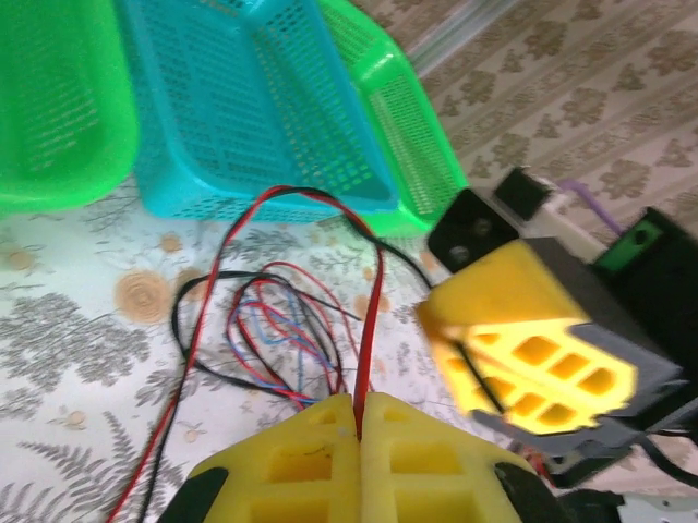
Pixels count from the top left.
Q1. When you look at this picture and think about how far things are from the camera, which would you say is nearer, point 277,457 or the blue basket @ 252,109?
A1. Of the blue basket @ 252,109 and point 277,457, the one nearer the lens is point 277,457.

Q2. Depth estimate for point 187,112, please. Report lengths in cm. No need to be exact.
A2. Point 187,112 appears at a camera distance of 42 cm.

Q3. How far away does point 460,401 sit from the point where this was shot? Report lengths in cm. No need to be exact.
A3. The camera sees point 460,401 at a depth of 13 cm.

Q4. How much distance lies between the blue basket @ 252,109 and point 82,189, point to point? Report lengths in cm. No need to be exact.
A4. The real-world distance between the blue basket @ 252,109 and point 82,189 is approximately 33 cm.

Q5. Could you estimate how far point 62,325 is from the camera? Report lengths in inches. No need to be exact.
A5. The estimated depth of point 62,325 from the camera is 10 in.

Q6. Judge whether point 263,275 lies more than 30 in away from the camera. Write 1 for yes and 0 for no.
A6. 0

